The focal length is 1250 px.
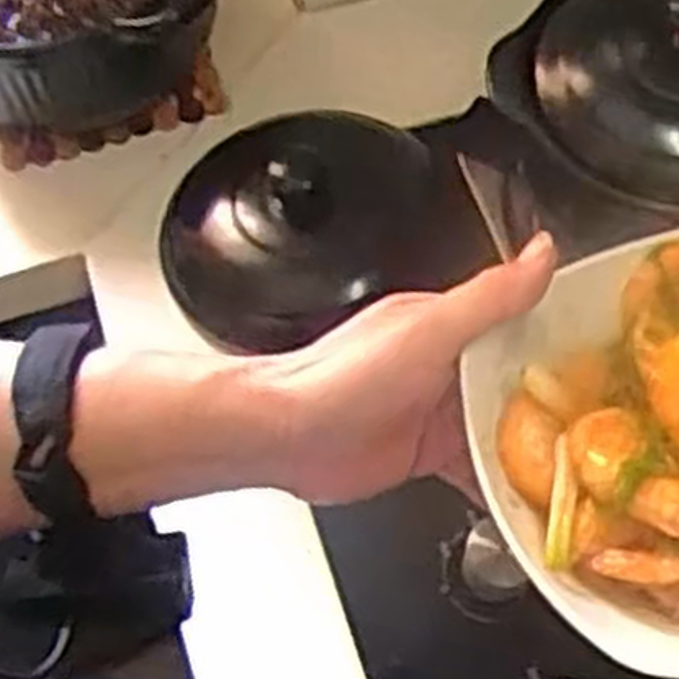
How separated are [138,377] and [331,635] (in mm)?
247

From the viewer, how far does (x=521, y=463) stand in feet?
1.479

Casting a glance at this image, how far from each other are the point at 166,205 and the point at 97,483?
372 mm

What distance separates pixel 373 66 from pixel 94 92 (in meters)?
0.180

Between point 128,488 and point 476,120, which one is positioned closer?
point 128,488

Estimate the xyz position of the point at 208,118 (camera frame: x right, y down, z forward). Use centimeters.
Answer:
(-8.6, -14.7, 84.2)

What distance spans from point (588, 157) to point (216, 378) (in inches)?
10.50

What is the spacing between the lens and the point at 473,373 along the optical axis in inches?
18.29

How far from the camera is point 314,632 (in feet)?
2.157

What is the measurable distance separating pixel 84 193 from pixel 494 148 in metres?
0.268

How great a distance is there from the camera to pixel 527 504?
44.7 centimetres

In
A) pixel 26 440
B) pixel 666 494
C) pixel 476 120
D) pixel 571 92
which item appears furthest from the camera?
pixel 476 120

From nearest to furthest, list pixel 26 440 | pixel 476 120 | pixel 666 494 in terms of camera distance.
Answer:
pixel 666 494 → pixel 26 440 → pixel 476 120

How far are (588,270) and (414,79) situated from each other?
1.210ft

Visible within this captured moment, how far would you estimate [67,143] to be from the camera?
33.16 inches

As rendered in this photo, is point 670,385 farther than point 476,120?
No

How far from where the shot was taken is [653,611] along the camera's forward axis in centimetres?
43.5

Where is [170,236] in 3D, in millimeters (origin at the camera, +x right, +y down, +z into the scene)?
(-106, -66, 808)

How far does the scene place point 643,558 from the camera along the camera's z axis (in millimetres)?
419

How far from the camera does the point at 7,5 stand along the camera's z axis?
0.831 meters

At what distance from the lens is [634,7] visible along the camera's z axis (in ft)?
2.164

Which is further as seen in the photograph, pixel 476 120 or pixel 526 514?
pixel 476 120

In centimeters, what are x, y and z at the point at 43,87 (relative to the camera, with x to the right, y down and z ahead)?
(-18.1, -15.5, 78.9)
